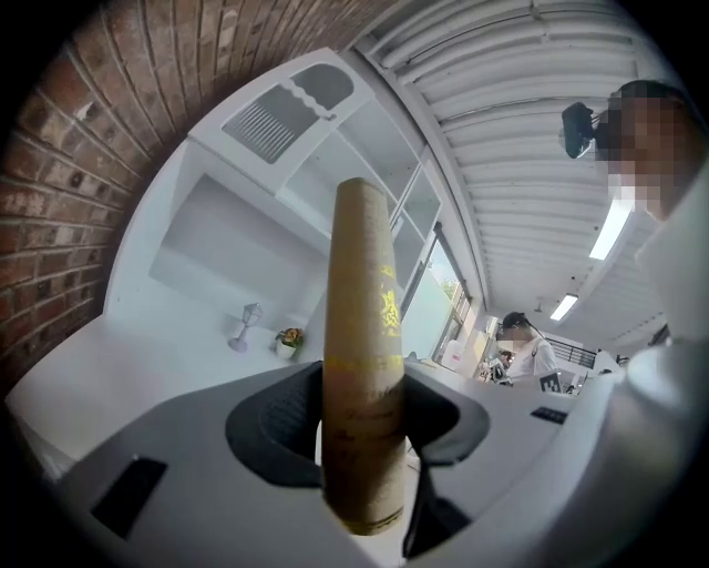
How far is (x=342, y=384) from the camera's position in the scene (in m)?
0.08

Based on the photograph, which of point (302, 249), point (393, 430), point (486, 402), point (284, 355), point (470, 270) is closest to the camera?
point (486, 402)

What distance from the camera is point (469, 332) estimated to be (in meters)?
3.41

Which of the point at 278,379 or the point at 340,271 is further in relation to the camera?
the point at 340,271

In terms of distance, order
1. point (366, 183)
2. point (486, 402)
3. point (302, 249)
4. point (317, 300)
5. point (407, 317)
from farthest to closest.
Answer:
1. point (407, 317)
2. point (317, 300)
3. point (302, 249)
4. point (366, 183)
5. point (486, 402)

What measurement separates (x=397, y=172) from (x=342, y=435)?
103.6cm

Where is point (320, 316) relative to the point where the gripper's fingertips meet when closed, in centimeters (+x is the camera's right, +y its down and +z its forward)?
(-16.1, 9.2, 59.6)

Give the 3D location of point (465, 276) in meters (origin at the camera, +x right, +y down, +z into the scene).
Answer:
(2.187, -0.128, 2.990)

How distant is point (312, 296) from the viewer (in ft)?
2.79

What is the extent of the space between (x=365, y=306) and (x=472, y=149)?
2.05 metres

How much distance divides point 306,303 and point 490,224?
2547mm

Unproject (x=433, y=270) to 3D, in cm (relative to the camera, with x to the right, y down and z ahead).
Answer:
(112.8, -19.1, 230.1)

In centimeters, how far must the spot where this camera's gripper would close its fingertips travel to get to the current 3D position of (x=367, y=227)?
9.2

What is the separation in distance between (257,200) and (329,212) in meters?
0.35

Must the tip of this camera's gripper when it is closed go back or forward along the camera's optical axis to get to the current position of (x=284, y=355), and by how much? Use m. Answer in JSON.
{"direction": "forward", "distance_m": 0.535}

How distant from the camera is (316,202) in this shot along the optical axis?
0.70m

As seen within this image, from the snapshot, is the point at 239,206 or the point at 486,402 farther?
the point at 239,206

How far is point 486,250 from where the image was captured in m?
2.38

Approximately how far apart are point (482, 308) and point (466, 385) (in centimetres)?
478.8

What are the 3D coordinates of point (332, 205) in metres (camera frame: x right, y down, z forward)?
(-0.111, -0.369, 0.751)

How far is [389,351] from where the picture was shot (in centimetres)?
8.9

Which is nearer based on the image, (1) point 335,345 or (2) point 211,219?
(1) point 335,345

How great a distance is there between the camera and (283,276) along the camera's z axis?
0.73 meters

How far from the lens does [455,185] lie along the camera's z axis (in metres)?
1.49

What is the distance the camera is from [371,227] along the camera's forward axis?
4.46 inches

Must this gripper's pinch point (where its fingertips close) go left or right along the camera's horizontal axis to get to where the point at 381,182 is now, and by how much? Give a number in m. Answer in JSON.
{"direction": "right", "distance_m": 0.093}

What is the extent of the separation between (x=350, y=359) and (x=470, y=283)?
3.89m
